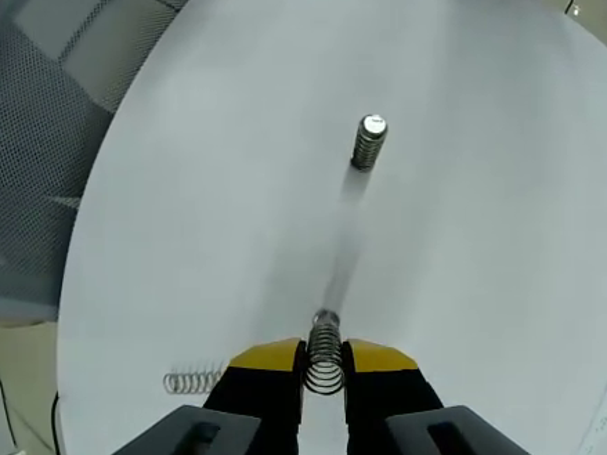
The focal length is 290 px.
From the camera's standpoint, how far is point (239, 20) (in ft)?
0.72

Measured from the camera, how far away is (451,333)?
0.574ft

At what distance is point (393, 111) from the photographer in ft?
0.65

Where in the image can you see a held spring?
(324, 369)

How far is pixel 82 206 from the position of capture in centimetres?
20.8

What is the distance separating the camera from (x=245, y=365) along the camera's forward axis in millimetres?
89

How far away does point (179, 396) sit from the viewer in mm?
182

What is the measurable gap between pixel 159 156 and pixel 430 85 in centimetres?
22.3

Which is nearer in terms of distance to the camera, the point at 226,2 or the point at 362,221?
the point at 362,221

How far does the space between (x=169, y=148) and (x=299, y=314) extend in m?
0.16

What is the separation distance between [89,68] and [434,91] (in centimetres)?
33.1

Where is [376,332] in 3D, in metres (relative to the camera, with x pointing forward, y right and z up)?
(0.179, 0.047, -0.069)

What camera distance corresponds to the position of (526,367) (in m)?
0.17

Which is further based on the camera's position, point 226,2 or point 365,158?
point 226,2

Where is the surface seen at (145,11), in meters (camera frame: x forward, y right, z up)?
(0.221, -0.178, 0.233)

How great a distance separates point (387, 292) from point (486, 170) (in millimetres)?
118

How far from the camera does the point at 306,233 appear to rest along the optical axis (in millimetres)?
191
